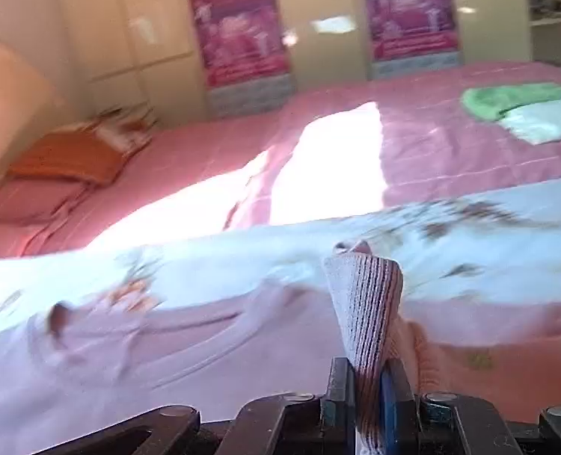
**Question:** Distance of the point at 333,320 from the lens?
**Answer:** Approx. 30.3 cm

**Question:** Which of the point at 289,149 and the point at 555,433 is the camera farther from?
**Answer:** The point at 289,149

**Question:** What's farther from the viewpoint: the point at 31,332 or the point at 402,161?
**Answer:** The point at 402,161

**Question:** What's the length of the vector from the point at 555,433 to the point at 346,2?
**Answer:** Approx. 240.8 cm

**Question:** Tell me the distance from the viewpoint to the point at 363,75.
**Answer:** Approx. 238.3 cm

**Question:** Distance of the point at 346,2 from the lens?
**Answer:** Approx. 225.4 cm

